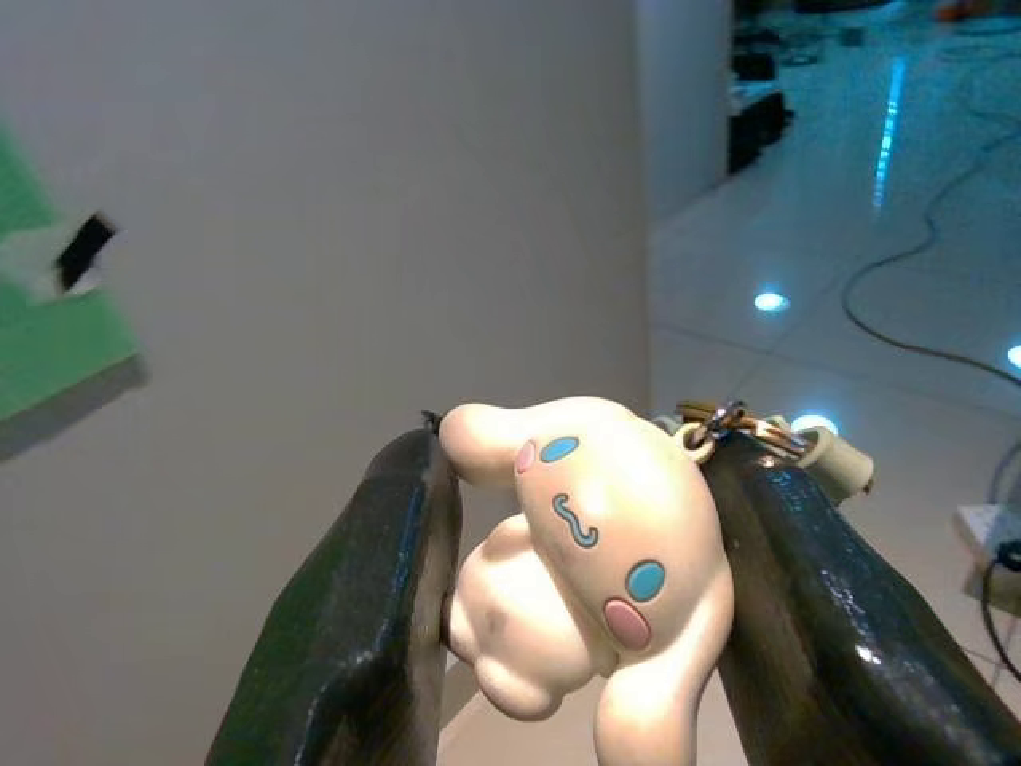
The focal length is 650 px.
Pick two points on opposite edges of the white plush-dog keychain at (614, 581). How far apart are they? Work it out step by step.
True size: about 3.4 cm
Edges: (456, 588), (729, 577)
Size in pixels = sqrt((729 - 456)^2 + (588 - 577)^2) = 273 px
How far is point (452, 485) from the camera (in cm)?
9.0
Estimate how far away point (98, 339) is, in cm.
43.2
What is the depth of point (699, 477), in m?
0.079
